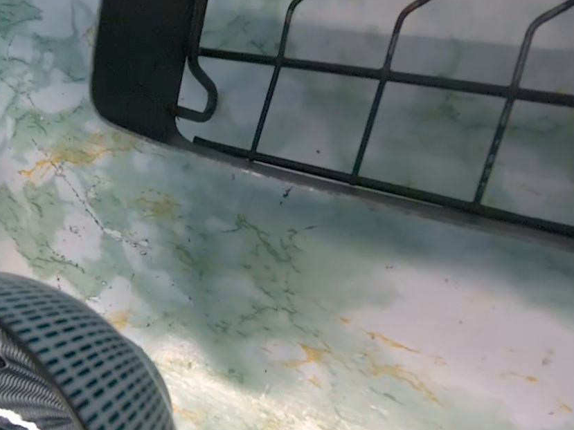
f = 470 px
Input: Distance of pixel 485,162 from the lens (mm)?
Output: Depth: 175 mm.
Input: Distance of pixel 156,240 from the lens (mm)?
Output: Depth: 206 mm.
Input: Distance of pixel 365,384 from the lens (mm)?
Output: Depth: 188 mm.
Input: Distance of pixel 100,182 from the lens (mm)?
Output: Depth: 212 mm.
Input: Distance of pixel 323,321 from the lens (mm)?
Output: Depth: 191 mm.
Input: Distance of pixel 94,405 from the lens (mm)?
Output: Depth: 78 mm.
